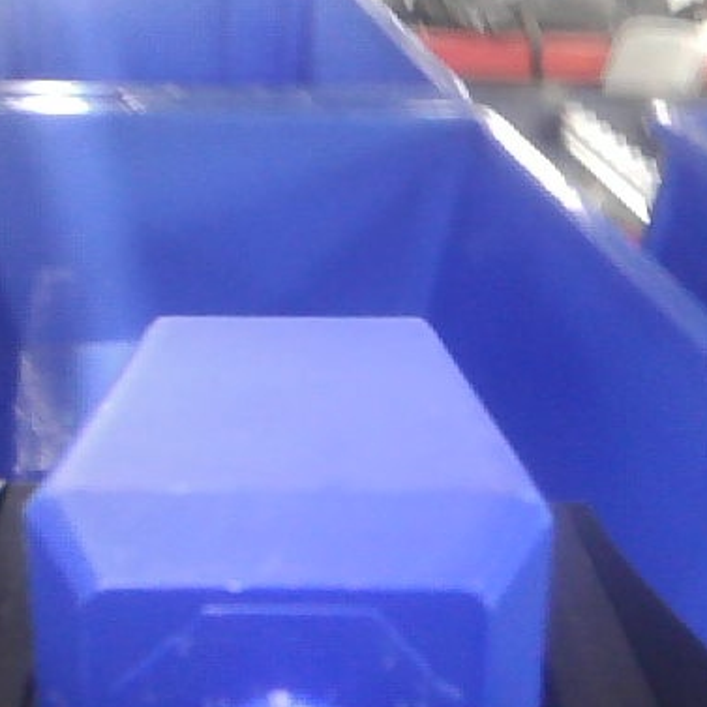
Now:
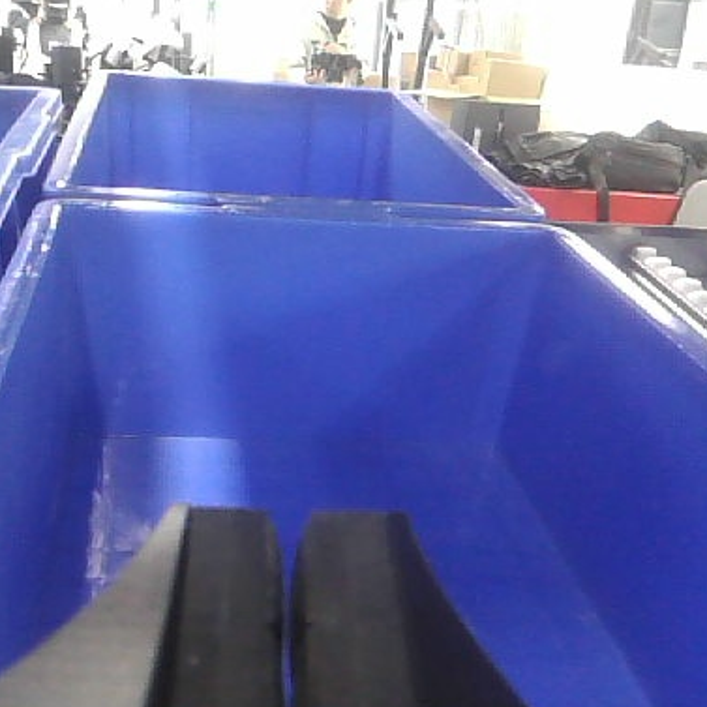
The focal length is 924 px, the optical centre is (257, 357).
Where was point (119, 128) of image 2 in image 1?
[19, 5]
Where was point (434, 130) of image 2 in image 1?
[358, 1]
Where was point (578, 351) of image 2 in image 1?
[500, 242]
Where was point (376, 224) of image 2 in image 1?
[291, 114]
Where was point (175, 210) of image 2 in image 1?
[77, 109]
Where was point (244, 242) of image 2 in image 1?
[153, 140]
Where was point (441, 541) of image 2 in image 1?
hidden
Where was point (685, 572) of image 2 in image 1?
[600, 466]
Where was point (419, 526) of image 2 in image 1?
hidden
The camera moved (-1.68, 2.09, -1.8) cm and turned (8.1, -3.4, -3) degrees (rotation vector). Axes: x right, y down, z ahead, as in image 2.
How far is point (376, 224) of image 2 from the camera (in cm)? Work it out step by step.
In image 1: (291, 114)
Lens distortion: small
With the camera's turn undone = (291, 114) rotated by (-8.1, 3.4, 3) degrees = (354, 252)
Shift in y = 252 - 224 = 28 px
Pixels from centre = 252 - 357 = -105 px
Depth = (focal length × move down - pixels from centre × move ahead) / shift = (924 × 2.09 - (-105) × (-1.8)) / 28 = (1931.16 - 189) / 28 = 1742.16 / 28 = 62.2 cm
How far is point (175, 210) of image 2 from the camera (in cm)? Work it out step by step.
In image 1: (77, 109)
Lens distortion: small
With the camera's turn undone = (77, 109) rotated by (-8.1, 3.4, 3) degrees = (147, 239)
Shift in y = 239 - 210 = 29 px
Pixels from centre = 239 - 357 = -118 px
Depth = (focal length × move down - pixels from centre × move ahead) / shift = (924 × 2.09 - (-118) × (-1.8)) / 29 = (1931.16 - 212.4) / 29 = 1718.76 / 29 = 59.3 cm
